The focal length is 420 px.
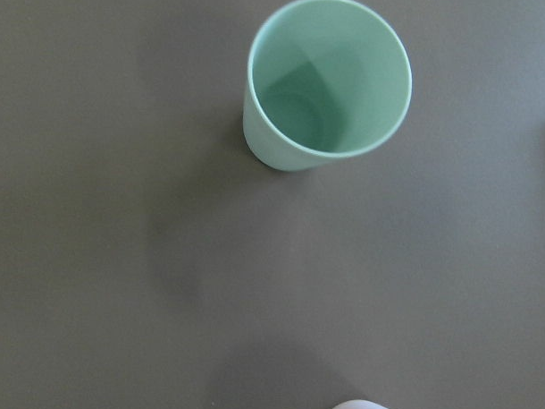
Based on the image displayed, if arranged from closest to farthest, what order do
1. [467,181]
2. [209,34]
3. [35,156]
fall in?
[35,156] < [209,34] < [467,181]

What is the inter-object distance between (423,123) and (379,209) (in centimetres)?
7.1

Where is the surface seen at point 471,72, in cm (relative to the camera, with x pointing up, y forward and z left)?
(9.7, 30.7, -14.6)

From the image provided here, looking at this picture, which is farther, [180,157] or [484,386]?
[484,386]

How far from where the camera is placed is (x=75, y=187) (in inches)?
9.33

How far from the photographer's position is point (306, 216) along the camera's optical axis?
0.27 metres

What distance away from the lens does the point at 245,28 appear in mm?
272

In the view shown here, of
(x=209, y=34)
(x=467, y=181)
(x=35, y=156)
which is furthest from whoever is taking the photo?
(x=467, y=181)

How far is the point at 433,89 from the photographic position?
298mm

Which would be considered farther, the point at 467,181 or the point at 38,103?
the point at 467,181

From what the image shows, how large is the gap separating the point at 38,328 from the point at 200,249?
0.317 ft

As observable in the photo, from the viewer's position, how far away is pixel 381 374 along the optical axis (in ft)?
0.86

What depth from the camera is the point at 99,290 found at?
232mm

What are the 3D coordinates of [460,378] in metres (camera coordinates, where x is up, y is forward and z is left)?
(-0.115, 0.275, -0.125)

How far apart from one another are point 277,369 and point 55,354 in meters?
0.12

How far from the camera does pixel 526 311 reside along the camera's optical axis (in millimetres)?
292

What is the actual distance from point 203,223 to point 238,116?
0.07 m

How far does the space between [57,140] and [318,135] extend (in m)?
0.16

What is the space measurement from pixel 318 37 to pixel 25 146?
17.2cm

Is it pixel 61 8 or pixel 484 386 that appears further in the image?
pixel 484 386

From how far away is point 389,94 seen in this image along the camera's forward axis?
19.7 centimetres

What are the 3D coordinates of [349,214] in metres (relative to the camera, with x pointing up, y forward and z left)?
(-0.006, 0.272, -0.050)

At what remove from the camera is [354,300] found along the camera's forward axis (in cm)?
26.5
